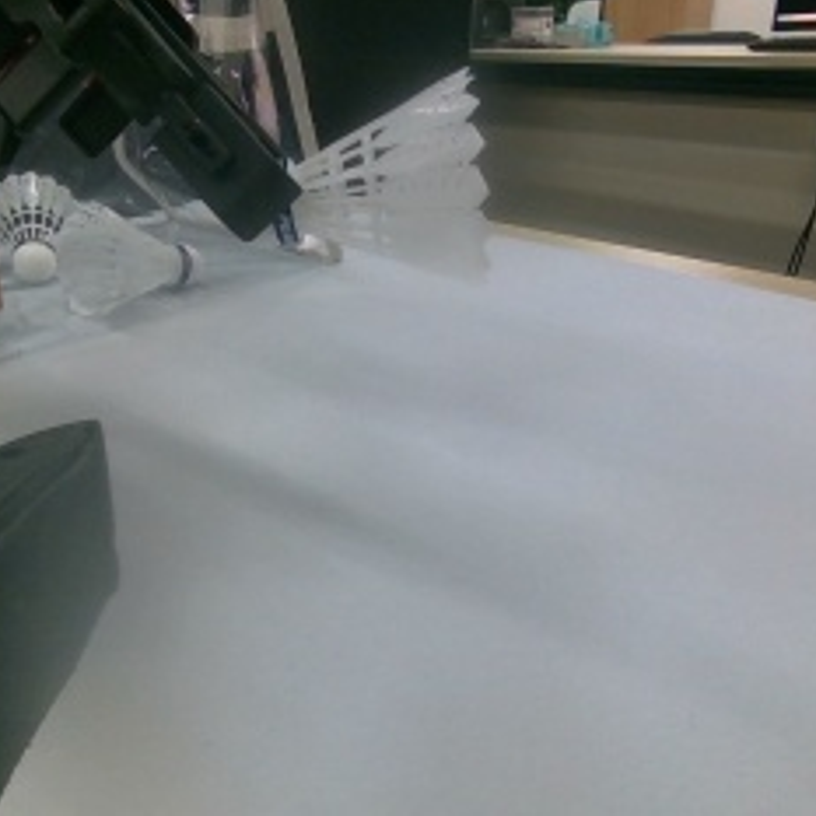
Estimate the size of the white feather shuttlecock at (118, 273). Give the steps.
Physical size ≈ 6.4 cm
Edge pixels: (53, 242), (154, 290)
Size in the image = √((154 - 53)² + (290 - 242)²) = 112 px
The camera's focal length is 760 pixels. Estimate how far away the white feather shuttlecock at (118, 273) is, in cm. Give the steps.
Depth = focal length · physical size / size in the image = 760 · 6.4 / 112 = 43.4 cm
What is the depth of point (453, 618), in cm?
20.8
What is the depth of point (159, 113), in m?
0.209
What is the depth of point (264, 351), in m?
0.380
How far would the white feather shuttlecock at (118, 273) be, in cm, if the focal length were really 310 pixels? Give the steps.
Depth = focal length · physical size / size in the image = 310 · 6.4 / 112 = 17.7 cm
